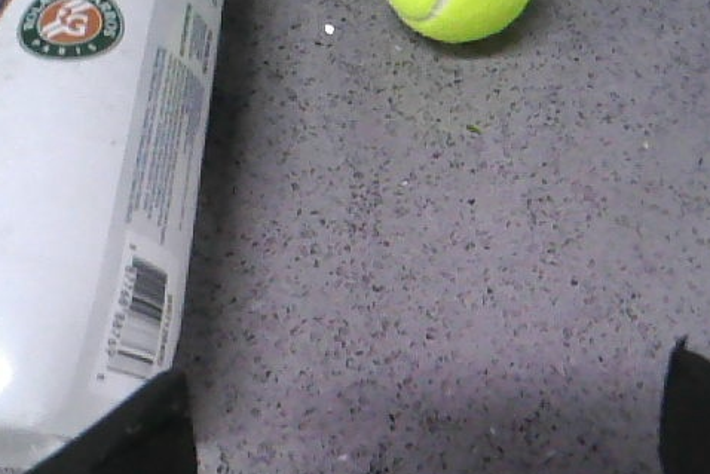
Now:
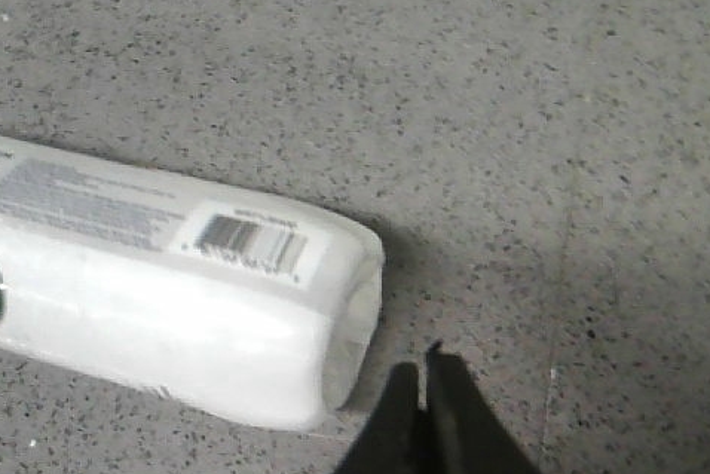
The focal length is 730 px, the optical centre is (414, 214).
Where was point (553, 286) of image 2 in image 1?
hidden
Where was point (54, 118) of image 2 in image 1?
out of view
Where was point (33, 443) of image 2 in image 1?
out of view
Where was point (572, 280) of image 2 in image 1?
hidden
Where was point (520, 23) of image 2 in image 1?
out of view
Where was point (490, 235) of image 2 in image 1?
hidden
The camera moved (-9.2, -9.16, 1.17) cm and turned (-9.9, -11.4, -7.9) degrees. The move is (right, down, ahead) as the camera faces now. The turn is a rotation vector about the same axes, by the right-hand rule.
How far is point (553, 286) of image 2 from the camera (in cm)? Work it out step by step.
Same point in image 1: hidden, so can't triangulate
Depth by eye ≈ 27.2 cm
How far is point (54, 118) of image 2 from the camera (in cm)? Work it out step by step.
Same point in image 1: out of view, so can't triangulate
Depth by eye ≈ 32.4 cm
